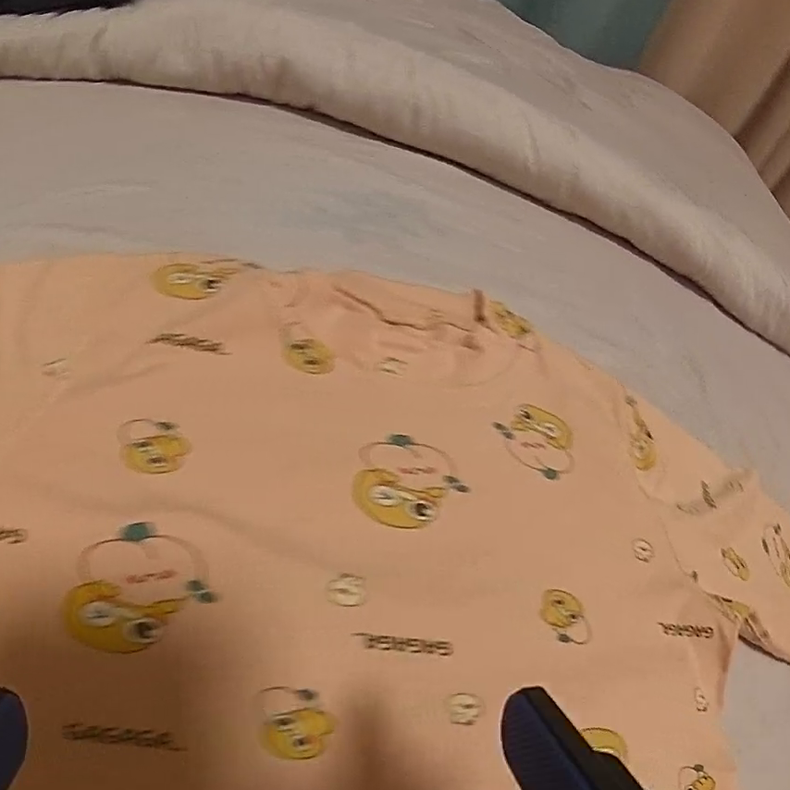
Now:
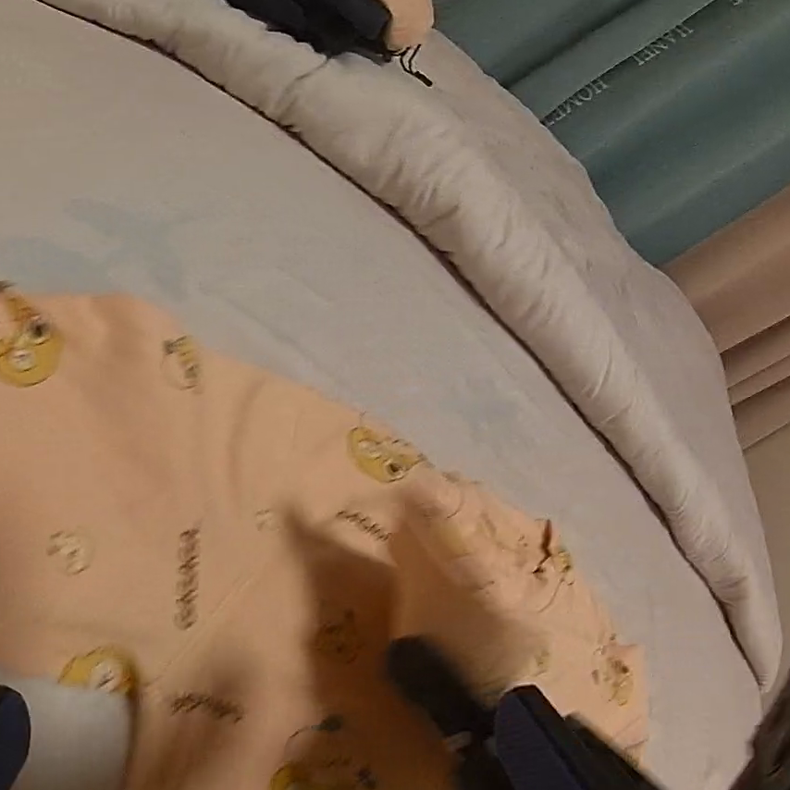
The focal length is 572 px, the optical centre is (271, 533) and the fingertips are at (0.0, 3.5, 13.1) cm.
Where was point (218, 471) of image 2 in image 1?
[6, 344]
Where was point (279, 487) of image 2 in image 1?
[75, 337]
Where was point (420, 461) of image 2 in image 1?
[244, 268]
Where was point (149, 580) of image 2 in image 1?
out of view
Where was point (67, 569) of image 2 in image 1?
out of view
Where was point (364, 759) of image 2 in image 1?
[196, 570]
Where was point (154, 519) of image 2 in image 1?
out of view
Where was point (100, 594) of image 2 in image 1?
out of view
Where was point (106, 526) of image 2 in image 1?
out of view
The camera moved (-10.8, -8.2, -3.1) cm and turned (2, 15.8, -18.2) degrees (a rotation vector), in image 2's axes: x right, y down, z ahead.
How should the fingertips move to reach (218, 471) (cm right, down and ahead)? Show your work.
Match in image 1: (6, 344)
Lens distortion: too large to triangulate
Estimated depth: about 19.8 cm
Right of the camera = (x - centre x) * depth / focal length = (218 - 271) * 19.8 / 572 = -1.8 cm
Down from the camera = (y - centre y) * depth / focal length = (471 - 533) * 19.8 / 572 = -2.1 cm
From the fingertips = (right, down, depth) - fingertips = (-1.8, -2.1, 19.8) - (0.0, 3.5, 13.1) = (-1.8, -5.6, 6.7) cm
Between the fingers? no
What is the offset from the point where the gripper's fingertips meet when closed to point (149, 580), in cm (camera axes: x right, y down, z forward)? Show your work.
Match in image 1: out of view, so can't triangulate
Estimated depth: about 17.0 cm
Right of the camera = (x - centre x) * depth / focal length = (149 - 271) * 17.0 / 572 = -3.6 cm
Down from the camera = (y - centre y) * depth / focal length = (580 - 533) * 17.0 / 572 = 1.4 cm
From the fingertips = (right, down, depth) - fingertips = (-3.6, 1.4, 17.0) - (0.0, 3.5, 13.1) = (-3.6, -2.1, 3.9) cm
Between the fingers? no
